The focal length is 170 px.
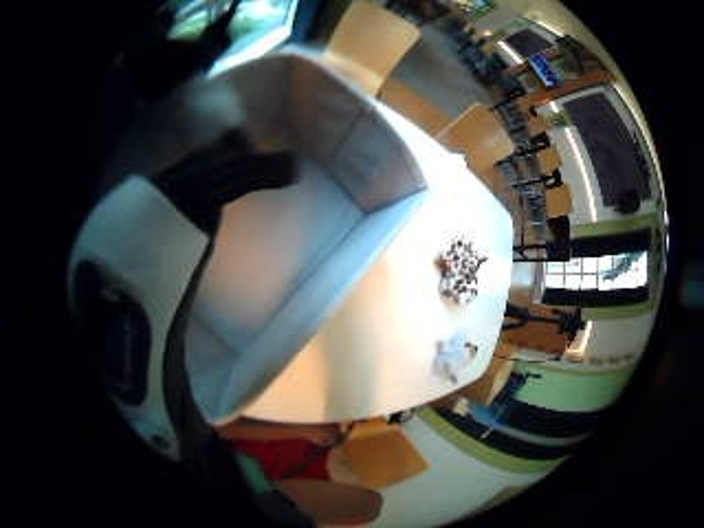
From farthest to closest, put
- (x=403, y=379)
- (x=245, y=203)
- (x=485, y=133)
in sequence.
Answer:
(x=485, y=133) → (x=403, y=379) → (x=245, y=203)

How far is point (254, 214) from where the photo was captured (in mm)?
222

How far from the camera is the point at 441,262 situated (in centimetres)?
38.7

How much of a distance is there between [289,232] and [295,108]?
18.4 cm

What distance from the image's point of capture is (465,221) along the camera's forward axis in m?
0.437

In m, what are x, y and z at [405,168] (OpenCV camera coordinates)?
(0.055, -0.097, 0.170)

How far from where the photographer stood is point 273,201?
0.766 ft

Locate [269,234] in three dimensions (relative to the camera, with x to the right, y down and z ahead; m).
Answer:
(-0.131, -0.030, 0.230)

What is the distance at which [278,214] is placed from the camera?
236 millimetres

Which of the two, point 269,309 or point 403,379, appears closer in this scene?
point 269,309

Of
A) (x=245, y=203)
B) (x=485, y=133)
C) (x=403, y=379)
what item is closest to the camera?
(x=245, y=203)

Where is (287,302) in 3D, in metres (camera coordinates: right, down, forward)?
(-0.101, 0.070, 0.224)

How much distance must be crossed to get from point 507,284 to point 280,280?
2.647ft

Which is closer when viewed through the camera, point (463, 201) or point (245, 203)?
point (245, 203)

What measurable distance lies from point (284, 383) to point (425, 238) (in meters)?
0.427

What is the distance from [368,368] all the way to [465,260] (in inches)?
12.83

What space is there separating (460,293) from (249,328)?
1.402 ft

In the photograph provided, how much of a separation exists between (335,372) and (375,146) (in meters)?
0.377

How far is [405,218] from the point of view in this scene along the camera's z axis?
0.465 ft

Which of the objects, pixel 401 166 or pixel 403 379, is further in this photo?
pixel 403 379

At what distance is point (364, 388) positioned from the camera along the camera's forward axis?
292mm

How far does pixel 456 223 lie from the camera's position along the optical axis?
0.421 meters

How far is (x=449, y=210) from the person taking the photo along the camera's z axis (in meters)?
0.413
